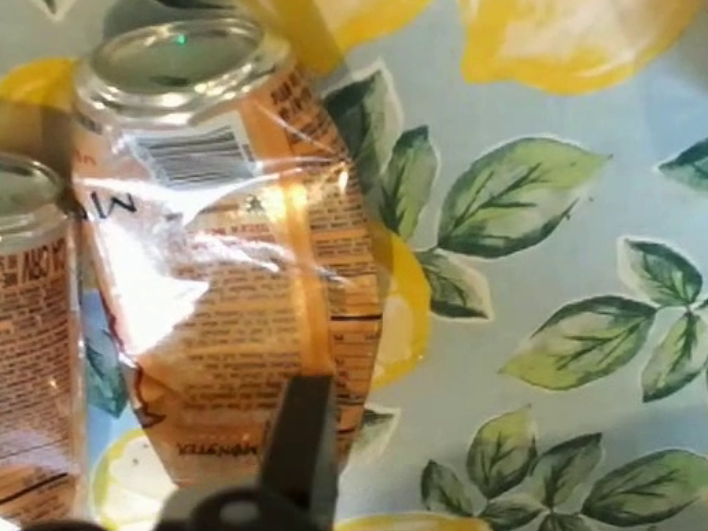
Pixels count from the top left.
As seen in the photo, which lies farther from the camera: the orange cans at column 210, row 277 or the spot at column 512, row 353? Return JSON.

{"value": "spot at column 512, row 353"}

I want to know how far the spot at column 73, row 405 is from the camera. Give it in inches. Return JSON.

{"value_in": 12.4}

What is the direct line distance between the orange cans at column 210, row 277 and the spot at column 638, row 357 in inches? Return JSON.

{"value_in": 6.0}

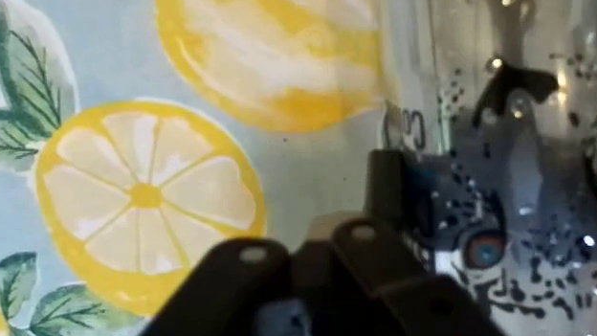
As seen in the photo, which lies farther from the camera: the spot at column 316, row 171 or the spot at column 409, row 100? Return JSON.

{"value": "spot at column 316, row 171"}

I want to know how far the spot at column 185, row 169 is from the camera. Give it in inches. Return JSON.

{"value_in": 9.0}

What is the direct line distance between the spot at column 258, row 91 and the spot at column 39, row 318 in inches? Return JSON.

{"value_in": 4.7}

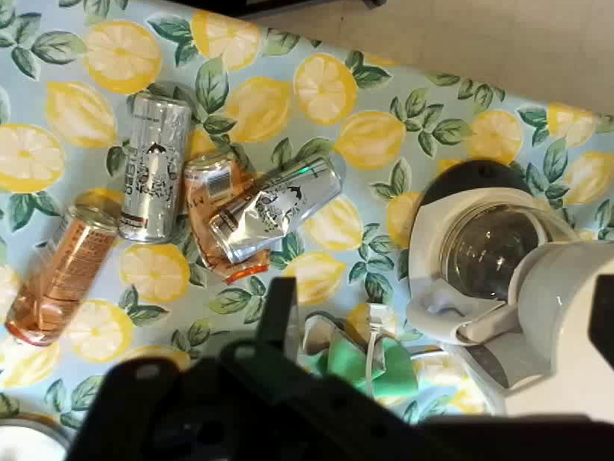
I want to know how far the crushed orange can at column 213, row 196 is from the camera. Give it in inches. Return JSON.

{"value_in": 24.2}

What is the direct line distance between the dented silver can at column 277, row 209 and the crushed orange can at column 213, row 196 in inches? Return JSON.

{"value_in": 2.9}

